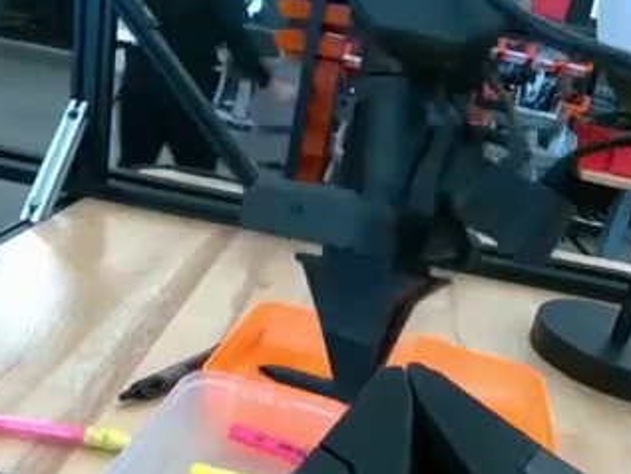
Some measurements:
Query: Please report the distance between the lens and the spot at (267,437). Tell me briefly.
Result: Maybe 35.6 cm.
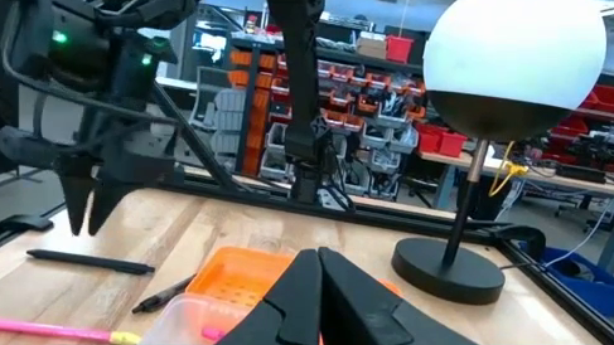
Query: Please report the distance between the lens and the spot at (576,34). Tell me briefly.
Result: Maybe 47.2 cm.
